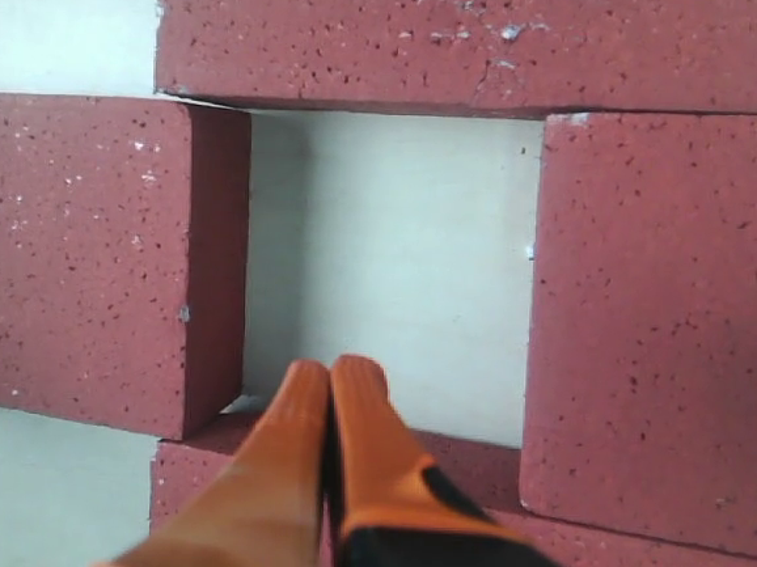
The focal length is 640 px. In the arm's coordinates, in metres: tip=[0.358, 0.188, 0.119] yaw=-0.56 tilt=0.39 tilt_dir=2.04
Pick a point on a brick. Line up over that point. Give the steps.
Brick: at (80, 220)
Going straight down, the gripper lands at: (445, 270)
Offset right in the picture ≈ -0.124 m
Offset up in the picture ≈ 0.017 m
Picture right, in the arm's axes = (cos(yaw), sin(yaw)) = (cos(-0.56), sin(-0.56)) = (0.847, -0.531)
Picture up, in the arm's axes = (-sin(yaw), cos(yaw)) = (0.531, 0.847)
Move = offset right · picture right + offset up · picture up = -0.124 · (0.847, -0.531) + 0.017 · (0.531, 0.847) = (-0.096, 0.080) m
Goal = tip + move = (0.358, 0.188) + (-0.096, 0.080) = (0.262, 0.268) m
Distance to move = √((-0.096)² + 0.080²) = 0.125 m
Lined up before moving (within 0.02 m)? 0.125 ≥ 0.02, so no
